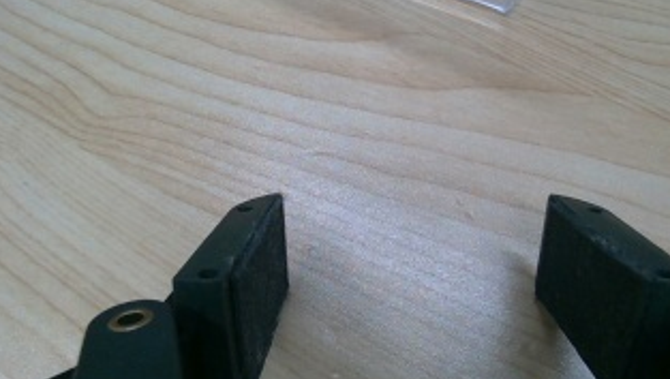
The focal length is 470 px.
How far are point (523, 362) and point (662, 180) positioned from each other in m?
0.066

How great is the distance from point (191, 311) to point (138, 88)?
103 mm

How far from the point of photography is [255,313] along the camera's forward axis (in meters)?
0.076

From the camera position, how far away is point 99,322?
0.215 feet

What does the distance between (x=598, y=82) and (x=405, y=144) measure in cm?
6.4

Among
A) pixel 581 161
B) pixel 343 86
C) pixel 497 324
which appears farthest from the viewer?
pixel 343 86

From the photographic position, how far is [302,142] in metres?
0.134

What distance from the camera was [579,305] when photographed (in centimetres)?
7.6

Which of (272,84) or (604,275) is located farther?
(272,84)

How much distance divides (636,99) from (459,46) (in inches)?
2.22

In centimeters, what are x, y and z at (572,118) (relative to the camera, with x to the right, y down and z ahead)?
(7.0, -2.1, 13.1)

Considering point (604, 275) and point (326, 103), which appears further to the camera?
point (326, 103)

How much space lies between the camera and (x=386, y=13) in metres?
0.159

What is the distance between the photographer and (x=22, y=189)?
0.434ft

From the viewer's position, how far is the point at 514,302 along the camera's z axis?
0.105m

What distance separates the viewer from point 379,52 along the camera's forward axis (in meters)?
0.150

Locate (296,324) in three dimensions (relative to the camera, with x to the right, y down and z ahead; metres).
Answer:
(-0.009, 0.031, 0.107)

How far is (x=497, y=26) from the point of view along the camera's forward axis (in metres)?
0.153

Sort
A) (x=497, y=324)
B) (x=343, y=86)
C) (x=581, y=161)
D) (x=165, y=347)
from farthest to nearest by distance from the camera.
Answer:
(x=343, y=86) > (x=581, y=161) > (x=497, y=324) > (x=165, y=347)

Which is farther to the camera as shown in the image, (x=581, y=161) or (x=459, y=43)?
(x=459, y=43)

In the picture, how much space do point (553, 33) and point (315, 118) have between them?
84mm

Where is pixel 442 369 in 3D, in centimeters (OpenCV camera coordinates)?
(2.4, 3.9, 9.9)

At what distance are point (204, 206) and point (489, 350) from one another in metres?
0.079
